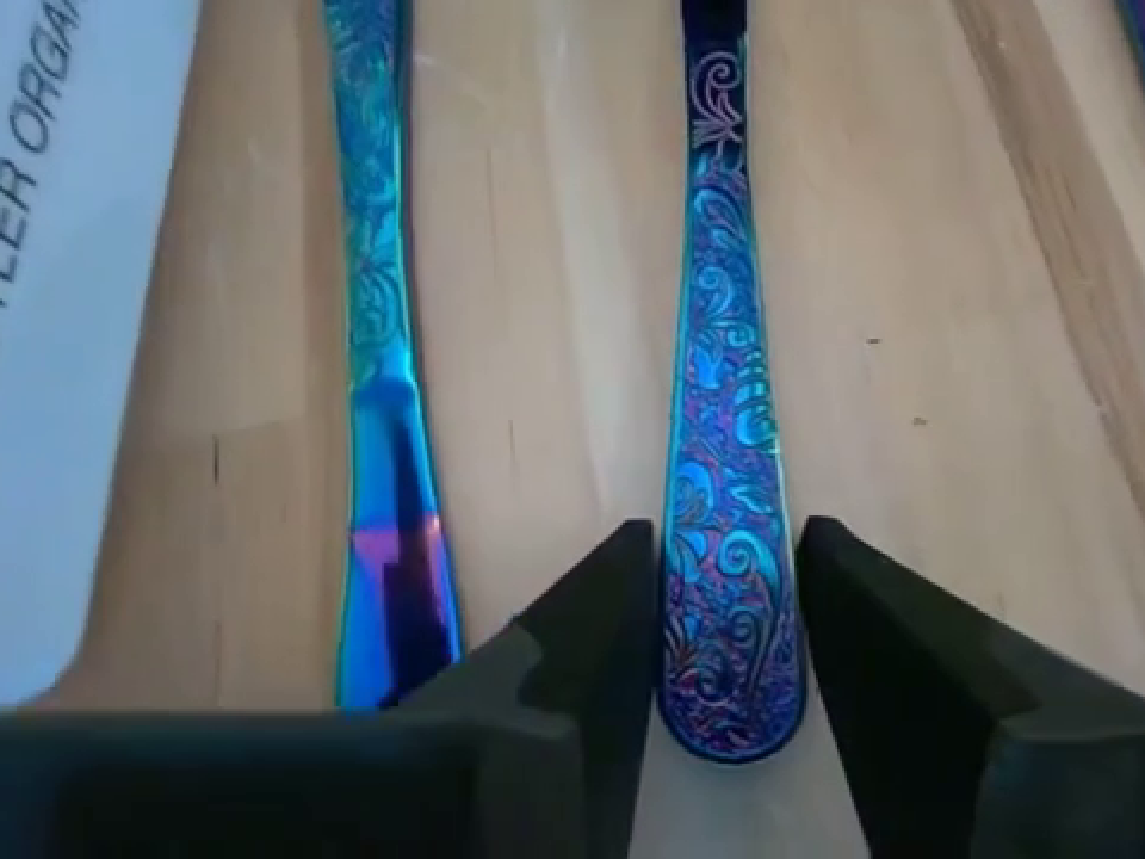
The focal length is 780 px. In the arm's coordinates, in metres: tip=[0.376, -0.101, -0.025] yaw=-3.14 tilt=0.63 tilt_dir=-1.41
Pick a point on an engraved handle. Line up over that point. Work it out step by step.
Engraved handle: pixel (723, 478)
Going straight down, the gripper lands at: (736, 557)
Gap right in the image ≈ -0.001 m
Gap up in the image ≈ 0.009 m
Image right, in the arm's axes = (cos(yaw), sin(yaw)) = (cos(-3.14), sin(-3.14)) = (-1.000, -0.002)
Image up, in the arm's axes = (-sin(yaw), cos(yaw)) = (0.002, -1.000)
Move = gap right · image right + gap up · image up = -0.001 · (-1.000, -0.002) + 0.009 · (0.002, -1.000) = (0.001, -0.009) m
New position = tip + move = (0.376, -0.101) + (0.001, -0.009) = (0.377, -0.110) m
Length of the move = √(0.001² + (-0.009)²) = 0.009 m
Lined up before the move (within 0.02 m)? 0.009 < 0.02, so yes
